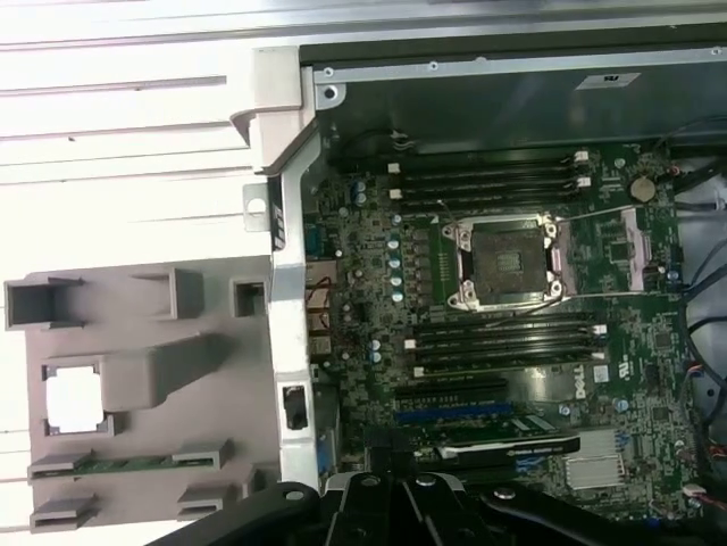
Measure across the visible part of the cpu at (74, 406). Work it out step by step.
Physical size ≈ 5.1 cm
Edges: (73, 368), (75, 432)
Apparent size = √((75 − 73)² + (432 − 368)²) = 64 px
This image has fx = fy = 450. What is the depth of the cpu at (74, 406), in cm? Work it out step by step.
Depth = focal length × physical size / apparent size = 450 × 5.1 / 64 = 35.9 cm
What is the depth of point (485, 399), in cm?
35.7
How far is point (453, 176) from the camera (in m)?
0.362
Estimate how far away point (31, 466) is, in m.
0.336
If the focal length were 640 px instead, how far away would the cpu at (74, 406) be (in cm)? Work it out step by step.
Depth = focal length × physical size / apparent size = 640 × 5.1 / 64 = 51.0 cm
